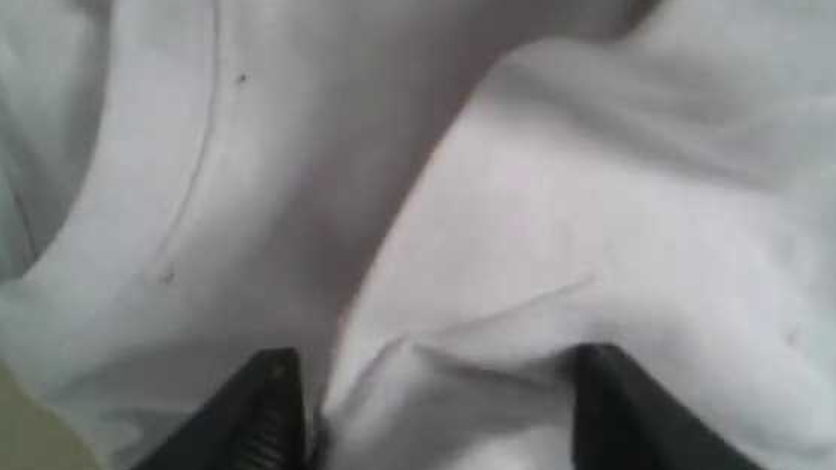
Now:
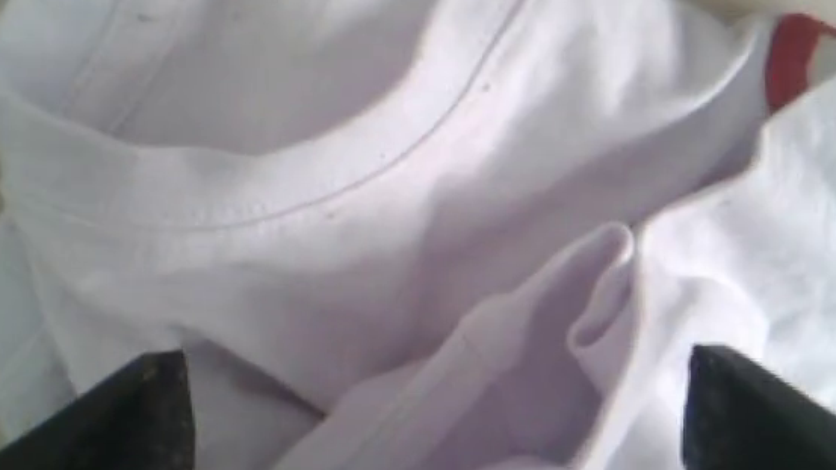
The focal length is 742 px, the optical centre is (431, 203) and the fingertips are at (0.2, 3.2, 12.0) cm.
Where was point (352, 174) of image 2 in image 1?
[153, 238]
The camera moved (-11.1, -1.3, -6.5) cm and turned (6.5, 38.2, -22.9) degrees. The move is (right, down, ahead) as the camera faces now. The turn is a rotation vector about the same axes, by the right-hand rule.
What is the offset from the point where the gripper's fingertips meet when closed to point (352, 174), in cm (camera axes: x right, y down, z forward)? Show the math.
Match in image 1: (153, 238)
Lens distortion: small
Corrected for the turn = (153, 238) rotated by (-6.5, -38.2, 22.9) degrees = (-777, 30)
Parallax in x = -777 - 352 = -1129 px
Pixels from centre = -777 - 431 = -1208 px
Depth = (focal length * move right - pixels from centre * move ahead) / parallax = (742 * (-11.1) - (-1208) * (-6.5)) / (-1129) = (-8236.2 - 7852) / (-1129) = -16088.2 / (-1129) = 14.2 cm
Right of the camera = (x - centre x) * depth / focal length = (352 - 431) * 14.2 / 742 = -1.5 cm
Down from the camera = (y - centre y) * depth / focal length = (174 - 203) * 14.2 / 742 = -0.6 cm
From the fingertips = (right, down, depth) - fingertips = (-1.5, -0.6, 14.2) - (0.2, 3.2, 12.0) = (-1.7, -3.8, 2.2) cm
If I closed now, would that point be between the fingertips? no
